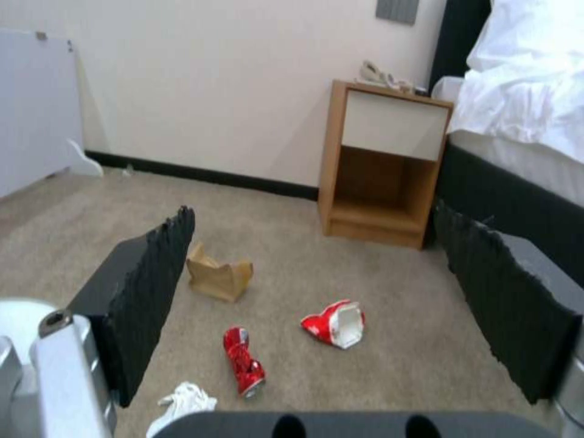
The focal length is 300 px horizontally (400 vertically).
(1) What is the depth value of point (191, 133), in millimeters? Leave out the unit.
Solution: 1408
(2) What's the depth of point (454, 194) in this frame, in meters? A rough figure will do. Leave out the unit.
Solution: 1.07
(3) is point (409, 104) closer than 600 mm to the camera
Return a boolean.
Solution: false
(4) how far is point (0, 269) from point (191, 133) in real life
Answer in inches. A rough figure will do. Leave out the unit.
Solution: 32
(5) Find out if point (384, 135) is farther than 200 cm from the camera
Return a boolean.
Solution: false
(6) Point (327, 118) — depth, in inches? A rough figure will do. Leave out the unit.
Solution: 54
